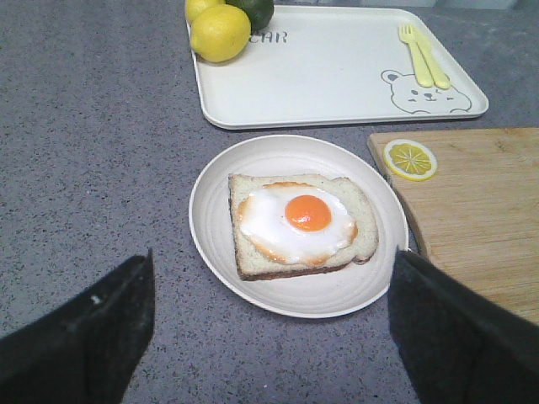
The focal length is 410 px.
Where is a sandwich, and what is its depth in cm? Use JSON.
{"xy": [303, 222], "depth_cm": 36.5}
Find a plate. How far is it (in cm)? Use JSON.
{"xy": [211, 211], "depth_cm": 38.5}
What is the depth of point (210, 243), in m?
0.358
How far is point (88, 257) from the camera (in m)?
0.344
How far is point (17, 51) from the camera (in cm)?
50.5
